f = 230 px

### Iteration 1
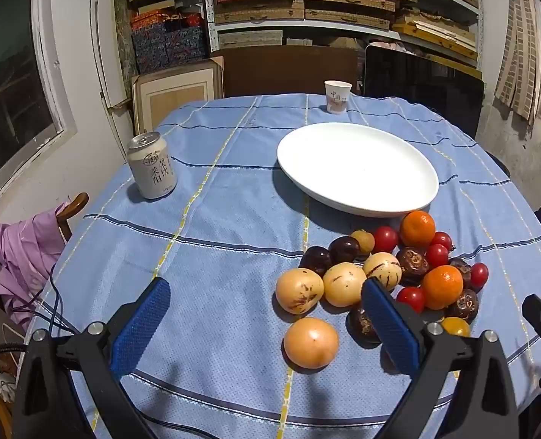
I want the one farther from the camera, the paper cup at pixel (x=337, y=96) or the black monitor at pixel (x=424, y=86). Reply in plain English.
The black monitor lies farther out.

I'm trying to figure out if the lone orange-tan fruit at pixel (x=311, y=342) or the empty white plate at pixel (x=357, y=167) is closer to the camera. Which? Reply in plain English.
The lone orange-tan fruit, I think.

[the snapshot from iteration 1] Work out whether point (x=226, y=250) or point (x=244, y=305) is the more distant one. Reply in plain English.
Point (x=226, y=250) is further.

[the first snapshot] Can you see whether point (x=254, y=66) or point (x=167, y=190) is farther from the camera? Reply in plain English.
My answer is point (x=254, y=66).


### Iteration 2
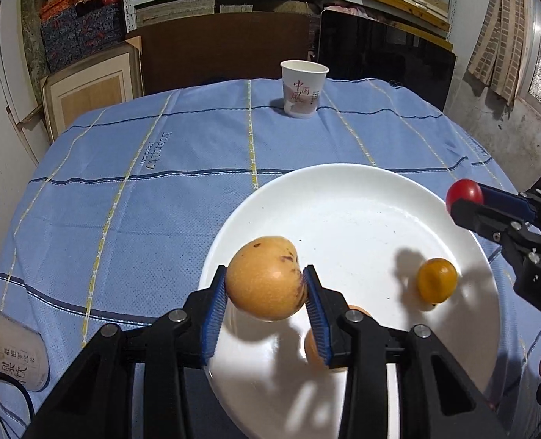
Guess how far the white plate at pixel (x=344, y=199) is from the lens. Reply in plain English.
It's 213 mm away.

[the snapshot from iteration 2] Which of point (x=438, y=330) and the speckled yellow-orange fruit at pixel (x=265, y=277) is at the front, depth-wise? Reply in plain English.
Should be the speckled yellow-orange fruit at pixel (x=265, y=277).

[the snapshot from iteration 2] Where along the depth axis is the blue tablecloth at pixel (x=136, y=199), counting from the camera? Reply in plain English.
Roughly 222 mm.

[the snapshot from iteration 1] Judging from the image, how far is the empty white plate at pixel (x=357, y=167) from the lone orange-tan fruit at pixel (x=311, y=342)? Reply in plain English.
Somewhere around 290 mm.

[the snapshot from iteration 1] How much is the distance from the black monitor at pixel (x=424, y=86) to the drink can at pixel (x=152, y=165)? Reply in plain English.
Approximately 1580 mm.

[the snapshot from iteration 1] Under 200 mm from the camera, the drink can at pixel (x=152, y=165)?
nope

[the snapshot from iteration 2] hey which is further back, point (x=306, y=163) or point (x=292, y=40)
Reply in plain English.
Point (x=292, y=40) is deeper.

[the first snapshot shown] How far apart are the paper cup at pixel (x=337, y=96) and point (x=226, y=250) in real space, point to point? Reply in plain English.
Approximately 493 mm.

